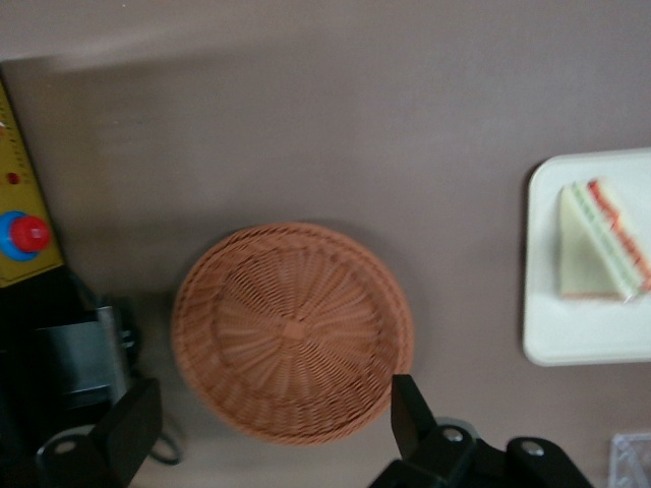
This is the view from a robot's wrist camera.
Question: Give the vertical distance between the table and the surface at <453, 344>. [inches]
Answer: about 0.0 in

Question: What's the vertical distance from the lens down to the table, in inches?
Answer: about 19.3 in

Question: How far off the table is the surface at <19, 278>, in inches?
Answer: about 3.4 in

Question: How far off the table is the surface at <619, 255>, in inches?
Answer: about 3.0 in

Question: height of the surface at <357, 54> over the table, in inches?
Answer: about 0.0 in

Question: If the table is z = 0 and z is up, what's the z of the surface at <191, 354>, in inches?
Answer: about 1.9 in

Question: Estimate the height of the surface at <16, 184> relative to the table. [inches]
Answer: about 1.8 in

